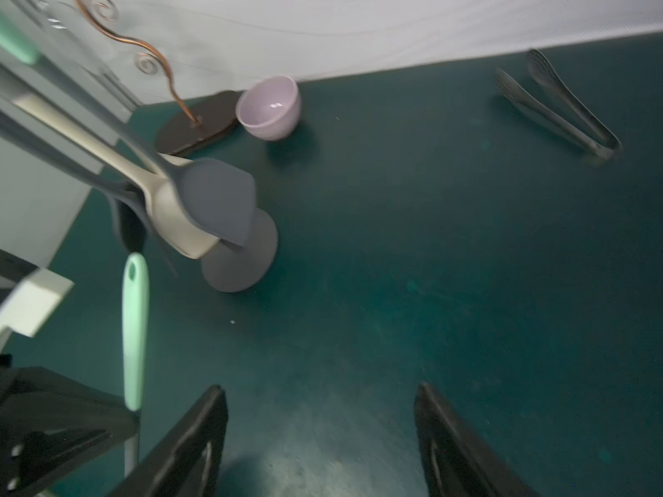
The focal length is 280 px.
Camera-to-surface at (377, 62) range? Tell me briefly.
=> Roughly 53.7cm.
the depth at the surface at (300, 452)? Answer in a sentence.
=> The surface at (300, 452) sits about 32.0cm away.
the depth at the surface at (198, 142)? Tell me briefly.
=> Around 58.5cm.
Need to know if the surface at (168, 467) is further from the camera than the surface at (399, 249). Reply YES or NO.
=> NO
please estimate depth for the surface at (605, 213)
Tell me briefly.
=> Somewhere near 34.2cm.
